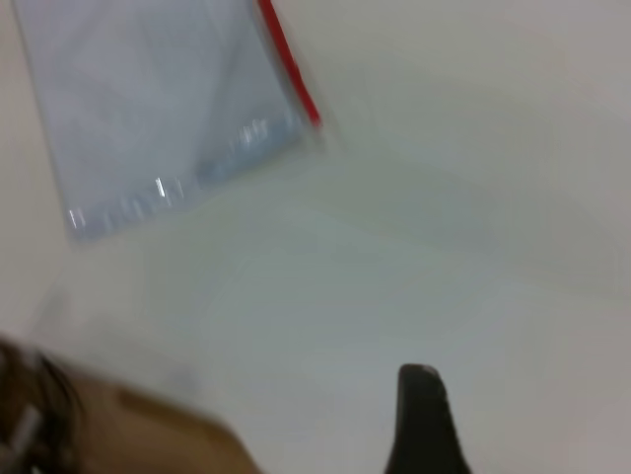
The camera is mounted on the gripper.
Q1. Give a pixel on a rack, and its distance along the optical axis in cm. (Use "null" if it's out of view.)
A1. null

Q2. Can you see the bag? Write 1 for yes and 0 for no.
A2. 1

